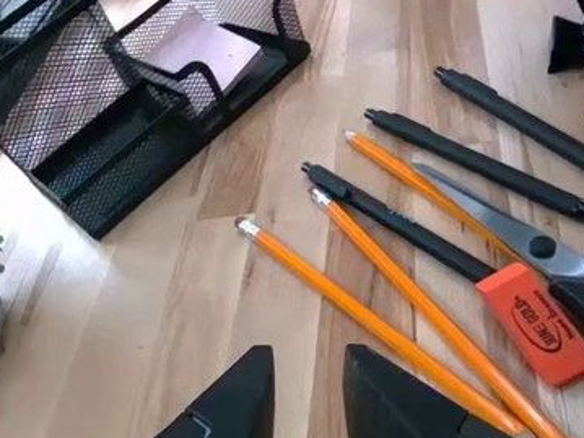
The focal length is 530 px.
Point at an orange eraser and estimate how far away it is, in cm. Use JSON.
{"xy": [532, 318], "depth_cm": 20.4}
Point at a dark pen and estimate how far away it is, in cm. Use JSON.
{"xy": [399, 124], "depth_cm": 30.0}
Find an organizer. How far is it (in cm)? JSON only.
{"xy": [98, 121], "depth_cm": 35.9}
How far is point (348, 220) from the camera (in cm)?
27.1
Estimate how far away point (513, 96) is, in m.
0.29
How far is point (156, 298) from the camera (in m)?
0.29
